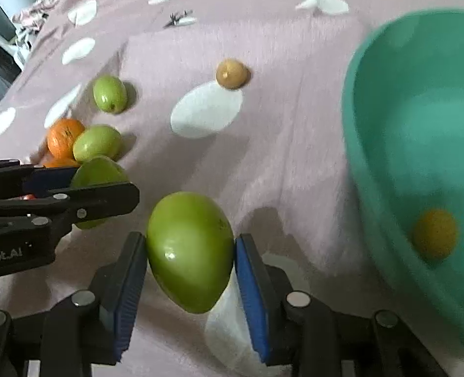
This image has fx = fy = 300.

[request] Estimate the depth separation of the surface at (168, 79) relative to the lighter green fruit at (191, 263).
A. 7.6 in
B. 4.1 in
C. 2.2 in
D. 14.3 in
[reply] A
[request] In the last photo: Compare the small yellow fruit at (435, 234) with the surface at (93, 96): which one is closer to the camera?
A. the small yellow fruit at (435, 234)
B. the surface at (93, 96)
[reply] A
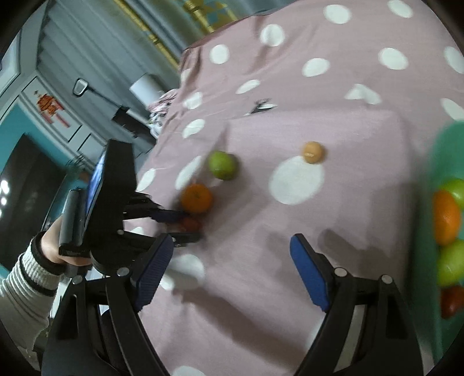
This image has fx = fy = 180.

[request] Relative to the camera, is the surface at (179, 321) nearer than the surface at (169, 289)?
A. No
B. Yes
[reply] B
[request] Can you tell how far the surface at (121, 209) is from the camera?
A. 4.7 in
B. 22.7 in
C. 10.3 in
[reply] A
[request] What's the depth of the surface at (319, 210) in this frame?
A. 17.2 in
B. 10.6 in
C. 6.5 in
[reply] C
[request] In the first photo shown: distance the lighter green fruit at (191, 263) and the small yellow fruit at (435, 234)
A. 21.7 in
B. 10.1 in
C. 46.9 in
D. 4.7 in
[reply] D
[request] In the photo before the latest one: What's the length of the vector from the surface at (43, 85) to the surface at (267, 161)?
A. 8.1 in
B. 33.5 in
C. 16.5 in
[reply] C
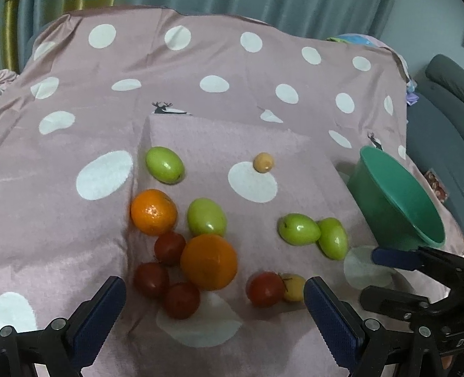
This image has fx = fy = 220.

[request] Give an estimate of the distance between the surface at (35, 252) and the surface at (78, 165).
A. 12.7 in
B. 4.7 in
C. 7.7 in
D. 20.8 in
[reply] B
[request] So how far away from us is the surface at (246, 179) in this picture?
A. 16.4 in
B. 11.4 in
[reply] B
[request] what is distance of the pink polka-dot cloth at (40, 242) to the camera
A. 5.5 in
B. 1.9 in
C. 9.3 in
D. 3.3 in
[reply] A
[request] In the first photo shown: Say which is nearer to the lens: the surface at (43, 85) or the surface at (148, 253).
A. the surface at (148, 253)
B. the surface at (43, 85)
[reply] A
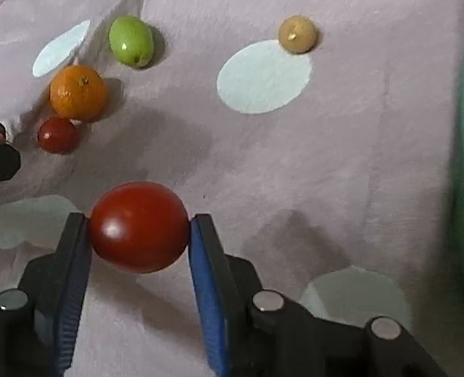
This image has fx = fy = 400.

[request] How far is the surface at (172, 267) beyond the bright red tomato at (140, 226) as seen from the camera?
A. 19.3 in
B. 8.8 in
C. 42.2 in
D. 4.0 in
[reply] D
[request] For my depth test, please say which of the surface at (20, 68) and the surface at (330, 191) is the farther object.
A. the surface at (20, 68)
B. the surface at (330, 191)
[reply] A
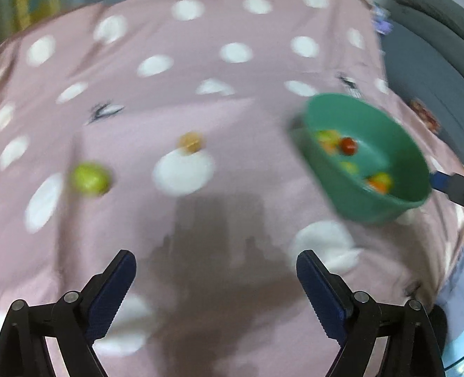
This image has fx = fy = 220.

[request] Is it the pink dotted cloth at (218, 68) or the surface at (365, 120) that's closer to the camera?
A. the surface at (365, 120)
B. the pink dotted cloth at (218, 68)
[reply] A
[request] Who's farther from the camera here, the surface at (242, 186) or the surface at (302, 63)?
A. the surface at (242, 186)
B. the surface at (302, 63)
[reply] B
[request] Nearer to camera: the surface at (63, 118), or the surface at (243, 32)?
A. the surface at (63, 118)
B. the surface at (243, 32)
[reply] A
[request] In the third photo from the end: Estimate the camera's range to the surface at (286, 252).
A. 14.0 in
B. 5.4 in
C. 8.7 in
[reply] C
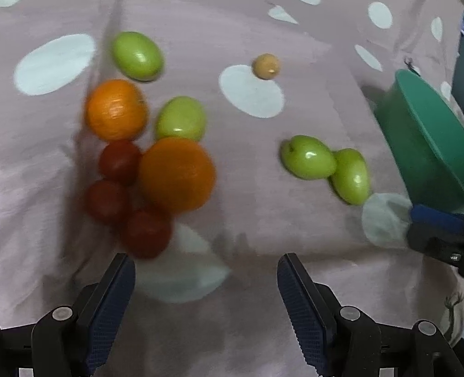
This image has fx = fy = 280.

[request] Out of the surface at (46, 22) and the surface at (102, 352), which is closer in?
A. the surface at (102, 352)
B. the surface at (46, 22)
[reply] A
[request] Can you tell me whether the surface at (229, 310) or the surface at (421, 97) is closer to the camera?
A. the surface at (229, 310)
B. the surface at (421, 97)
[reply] A
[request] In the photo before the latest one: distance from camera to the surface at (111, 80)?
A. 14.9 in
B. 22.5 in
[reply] A
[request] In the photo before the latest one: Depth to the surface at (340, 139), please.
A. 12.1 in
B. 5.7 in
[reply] A
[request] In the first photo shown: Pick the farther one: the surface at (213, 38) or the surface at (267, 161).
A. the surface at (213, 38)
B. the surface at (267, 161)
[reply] A
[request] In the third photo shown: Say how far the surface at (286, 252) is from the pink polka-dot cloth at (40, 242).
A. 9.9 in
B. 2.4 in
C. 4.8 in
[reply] A
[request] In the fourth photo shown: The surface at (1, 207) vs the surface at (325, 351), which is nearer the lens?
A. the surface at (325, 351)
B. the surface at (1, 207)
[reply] A
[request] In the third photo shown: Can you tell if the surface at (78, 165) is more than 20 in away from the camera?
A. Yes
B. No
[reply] B
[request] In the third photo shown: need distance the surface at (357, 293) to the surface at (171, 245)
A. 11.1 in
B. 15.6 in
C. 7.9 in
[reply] C
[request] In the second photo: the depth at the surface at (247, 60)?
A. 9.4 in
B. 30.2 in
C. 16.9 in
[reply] C
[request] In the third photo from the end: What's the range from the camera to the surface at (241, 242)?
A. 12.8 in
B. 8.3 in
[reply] B
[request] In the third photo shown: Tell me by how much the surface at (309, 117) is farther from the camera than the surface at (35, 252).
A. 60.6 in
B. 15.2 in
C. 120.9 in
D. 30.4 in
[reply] B
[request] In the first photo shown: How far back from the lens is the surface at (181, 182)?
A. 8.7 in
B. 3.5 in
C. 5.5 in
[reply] A
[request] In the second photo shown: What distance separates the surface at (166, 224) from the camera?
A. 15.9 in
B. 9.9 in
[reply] B
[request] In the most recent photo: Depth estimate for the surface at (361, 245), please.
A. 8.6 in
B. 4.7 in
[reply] A
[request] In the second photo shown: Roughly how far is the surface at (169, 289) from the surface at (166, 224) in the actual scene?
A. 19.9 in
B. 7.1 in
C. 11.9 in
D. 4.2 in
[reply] D
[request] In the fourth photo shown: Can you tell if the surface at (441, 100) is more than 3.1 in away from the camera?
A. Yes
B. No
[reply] A
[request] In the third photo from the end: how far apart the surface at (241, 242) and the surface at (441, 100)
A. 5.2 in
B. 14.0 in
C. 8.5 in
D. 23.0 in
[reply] A
